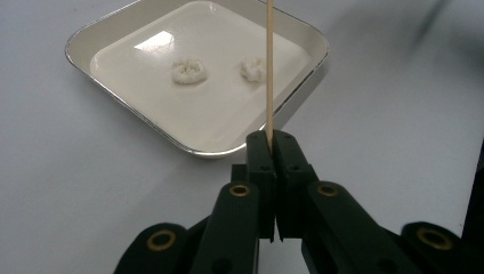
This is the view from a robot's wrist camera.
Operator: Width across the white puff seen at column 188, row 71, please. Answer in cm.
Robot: 2.3 cm
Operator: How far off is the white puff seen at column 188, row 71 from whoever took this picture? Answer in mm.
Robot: 172 mm
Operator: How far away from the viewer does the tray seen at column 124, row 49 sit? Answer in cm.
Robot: 19.3 cm
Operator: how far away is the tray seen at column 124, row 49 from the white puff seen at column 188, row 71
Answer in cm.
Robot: 6.3 cm
